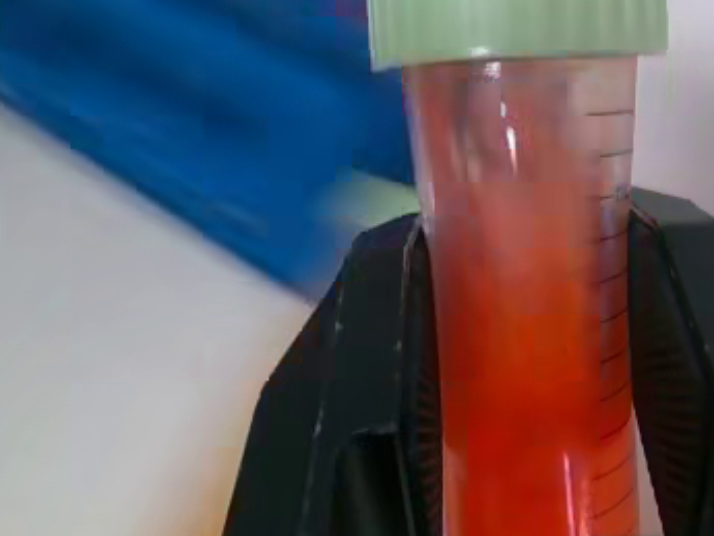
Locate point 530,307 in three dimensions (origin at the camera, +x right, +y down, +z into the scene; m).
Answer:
(0.019, 0.004, 0.087)

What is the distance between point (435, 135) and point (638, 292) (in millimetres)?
28

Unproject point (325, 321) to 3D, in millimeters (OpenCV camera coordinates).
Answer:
(-3, 5, 80)

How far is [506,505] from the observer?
96 mm

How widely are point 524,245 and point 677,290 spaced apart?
17 mm

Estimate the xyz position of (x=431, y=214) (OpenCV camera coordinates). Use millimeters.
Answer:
(9, -6, 92)

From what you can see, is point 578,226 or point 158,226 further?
point 158,226

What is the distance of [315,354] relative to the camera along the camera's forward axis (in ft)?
0.247

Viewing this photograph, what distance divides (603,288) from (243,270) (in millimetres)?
140

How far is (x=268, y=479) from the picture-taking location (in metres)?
0.065

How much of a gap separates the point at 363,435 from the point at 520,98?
3.8 centimetres

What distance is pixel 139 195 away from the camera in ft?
0.774

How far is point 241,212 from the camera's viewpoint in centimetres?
21.4

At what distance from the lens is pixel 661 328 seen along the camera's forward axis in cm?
7.8

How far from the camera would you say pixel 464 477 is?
9.8cm

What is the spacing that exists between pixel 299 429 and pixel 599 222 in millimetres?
40

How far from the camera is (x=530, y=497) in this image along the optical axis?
0.311ft

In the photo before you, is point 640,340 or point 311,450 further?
point 640,340

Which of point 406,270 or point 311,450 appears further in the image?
point 406,270

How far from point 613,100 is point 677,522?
0.043 m

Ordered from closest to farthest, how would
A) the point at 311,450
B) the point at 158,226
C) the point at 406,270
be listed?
the point at 311,450 → the point at 406,270 → the point at 158,226

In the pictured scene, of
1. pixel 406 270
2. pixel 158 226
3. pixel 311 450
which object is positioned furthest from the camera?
pixel 158 226

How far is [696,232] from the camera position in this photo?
8.3cm
